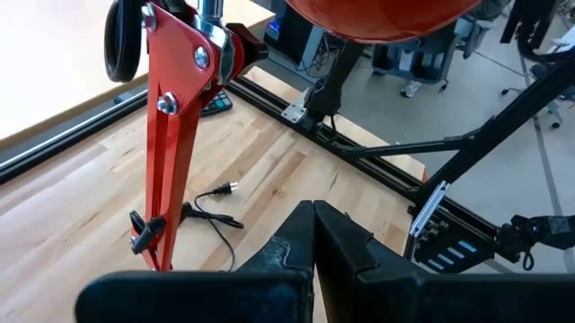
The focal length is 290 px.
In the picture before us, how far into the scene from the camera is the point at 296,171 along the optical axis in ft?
2.449

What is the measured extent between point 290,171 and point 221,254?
0.276 m

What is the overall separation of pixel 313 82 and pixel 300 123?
5.846 ft

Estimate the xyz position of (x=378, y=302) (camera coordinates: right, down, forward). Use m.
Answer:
(0.015, 0.024, 0.049)

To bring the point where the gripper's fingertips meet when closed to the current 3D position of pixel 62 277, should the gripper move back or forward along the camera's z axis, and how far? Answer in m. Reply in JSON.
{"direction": "forward", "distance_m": 0.350}

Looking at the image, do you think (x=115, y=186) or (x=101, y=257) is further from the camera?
(x=115, y=186)

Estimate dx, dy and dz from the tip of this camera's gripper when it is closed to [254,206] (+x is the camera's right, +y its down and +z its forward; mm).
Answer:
(-86, 76, 532)

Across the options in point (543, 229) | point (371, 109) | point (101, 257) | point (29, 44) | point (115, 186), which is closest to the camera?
point (101, 257)

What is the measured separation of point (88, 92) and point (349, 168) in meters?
0.689

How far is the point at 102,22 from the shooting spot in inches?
35.39

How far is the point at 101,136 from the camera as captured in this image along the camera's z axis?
64.3cm

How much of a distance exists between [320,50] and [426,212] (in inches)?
80.71

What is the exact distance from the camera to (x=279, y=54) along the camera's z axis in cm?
262.0

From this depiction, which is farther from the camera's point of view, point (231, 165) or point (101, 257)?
point (231, 165)

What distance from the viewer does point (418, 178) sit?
855 millimetres

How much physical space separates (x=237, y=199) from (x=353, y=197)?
11.71 inches

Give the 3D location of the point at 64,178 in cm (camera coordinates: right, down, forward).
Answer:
(-43.6, 3.0, 55.8)

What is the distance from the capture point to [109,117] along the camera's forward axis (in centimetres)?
67.0

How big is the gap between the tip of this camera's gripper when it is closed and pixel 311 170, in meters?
0.656

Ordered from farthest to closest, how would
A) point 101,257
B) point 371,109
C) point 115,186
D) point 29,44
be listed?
point 371,109
point 29,44
point 115,186
point 101,257

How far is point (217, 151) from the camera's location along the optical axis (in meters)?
0.715

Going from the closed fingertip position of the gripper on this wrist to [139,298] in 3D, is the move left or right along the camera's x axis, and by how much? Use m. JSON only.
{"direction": "left", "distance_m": 0.028}

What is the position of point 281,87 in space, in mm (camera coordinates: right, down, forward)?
(-25, -253, 964)

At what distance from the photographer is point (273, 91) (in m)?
0.936

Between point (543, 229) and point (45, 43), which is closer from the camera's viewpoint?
point (543, 229)

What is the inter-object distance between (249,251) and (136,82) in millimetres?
554

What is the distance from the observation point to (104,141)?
0.637 metres
